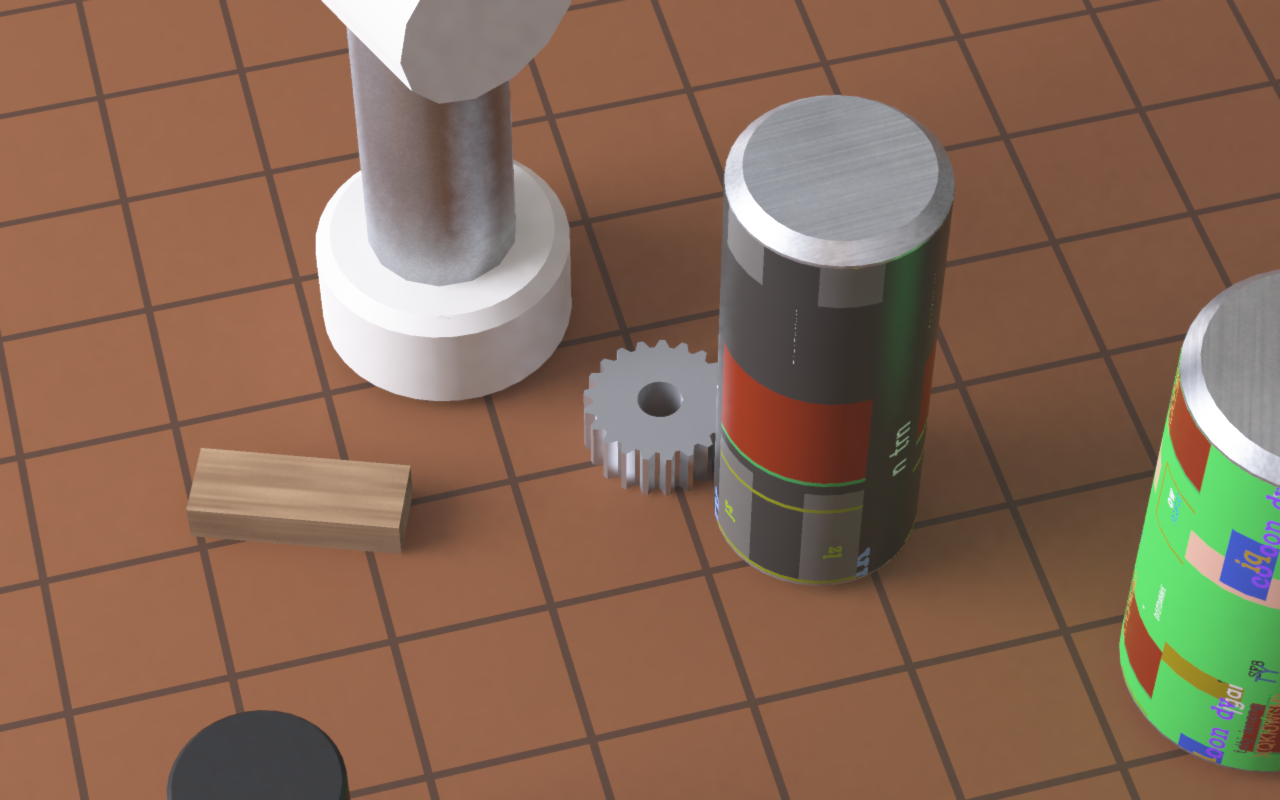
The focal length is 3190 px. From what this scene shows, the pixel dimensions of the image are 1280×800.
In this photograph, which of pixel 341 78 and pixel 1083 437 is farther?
pixel 341 78

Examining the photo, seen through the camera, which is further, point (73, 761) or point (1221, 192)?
point (1221, 192)

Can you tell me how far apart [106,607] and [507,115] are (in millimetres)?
163

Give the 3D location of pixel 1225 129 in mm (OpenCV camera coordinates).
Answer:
(169, -78, 921)

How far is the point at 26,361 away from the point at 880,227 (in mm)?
267

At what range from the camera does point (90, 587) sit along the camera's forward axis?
82.2cm

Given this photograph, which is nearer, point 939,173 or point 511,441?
point 939,173

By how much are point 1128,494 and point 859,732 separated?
10.4cm

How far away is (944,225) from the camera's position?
72.9cm

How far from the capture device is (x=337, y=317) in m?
0.85

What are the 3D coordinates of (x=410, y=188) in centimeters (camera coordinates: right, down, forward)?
(-5.8, -5.4, 81.0)

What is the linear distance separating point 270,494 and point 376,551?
0.03m

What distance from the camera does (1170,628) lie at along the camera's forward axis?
2.492 feet

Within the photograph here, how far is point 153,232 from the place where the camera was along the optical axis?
89.6 centimetres

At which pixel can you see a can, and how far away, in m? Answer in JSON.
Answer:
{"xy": [827, 334], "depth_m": 0.737}

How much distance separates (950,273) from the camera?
0.89 m

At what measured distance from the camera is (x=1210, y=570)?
2.399 feet

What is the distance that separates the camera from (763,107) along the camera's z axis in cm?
92.6
